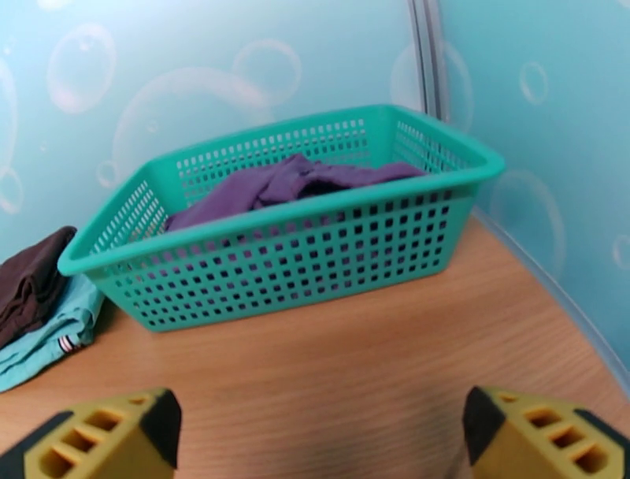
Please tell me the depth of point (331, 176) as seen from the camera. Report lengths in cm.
The depth is 23 centimetres.
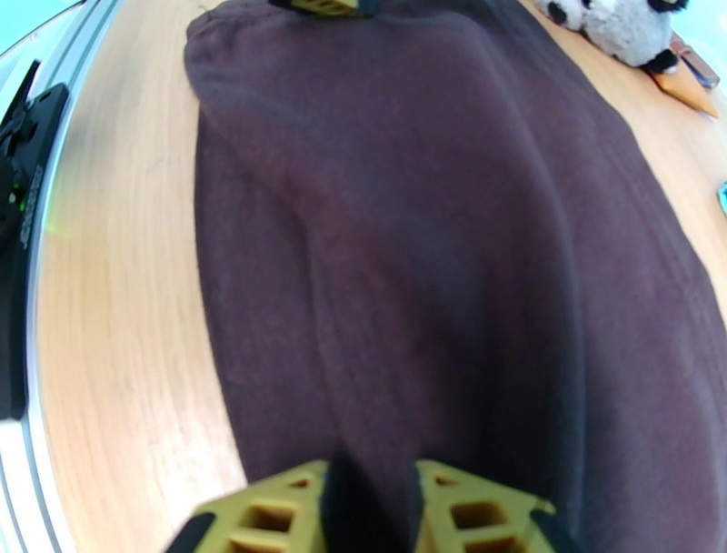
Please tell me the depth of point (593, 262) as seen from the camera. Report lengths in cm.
The depth is 13 centimetres.
